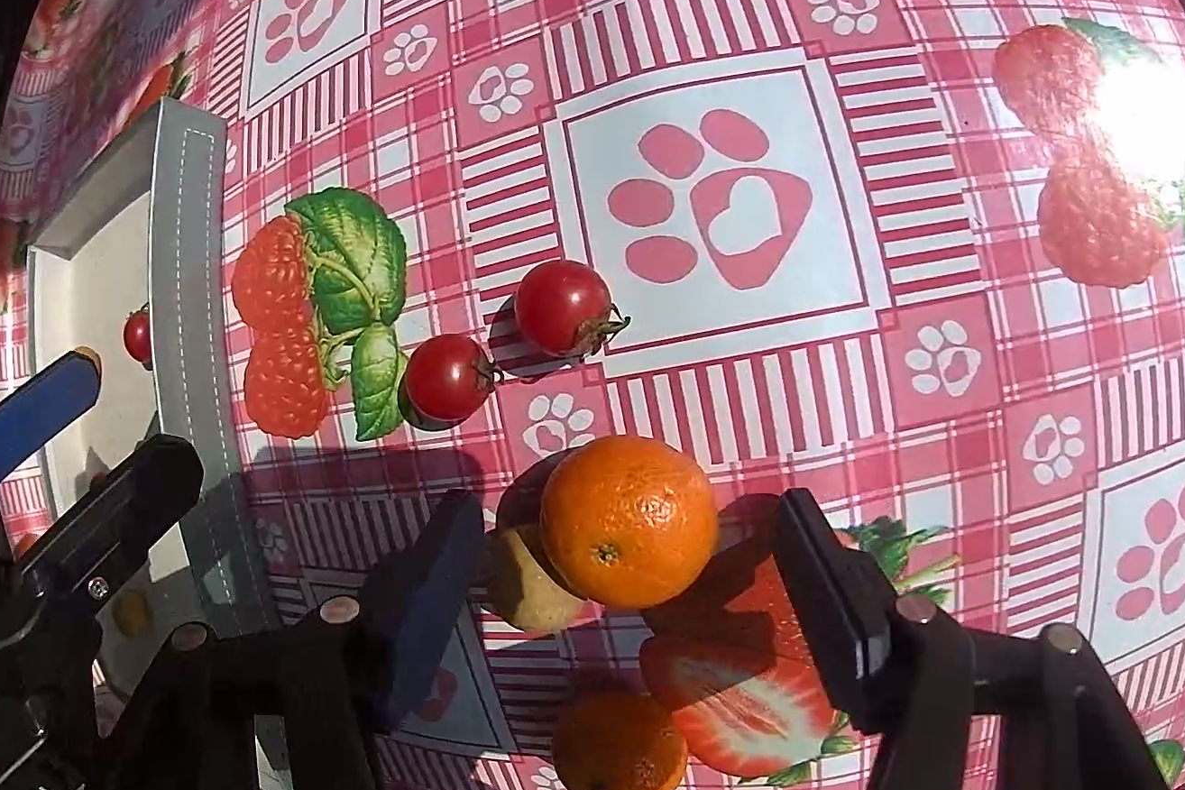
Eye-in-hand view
- Considering only the vertical axis of the image, is the orange fruit at (x=621, y=754) down or up from the red cherry tomato at (x=561, y=302)?
- down
- I need to know whether the red cherry tomato at (x=561, y=302) is narrow enough for fingers that open to 0.0095m. Is it? (Y/N)
- N
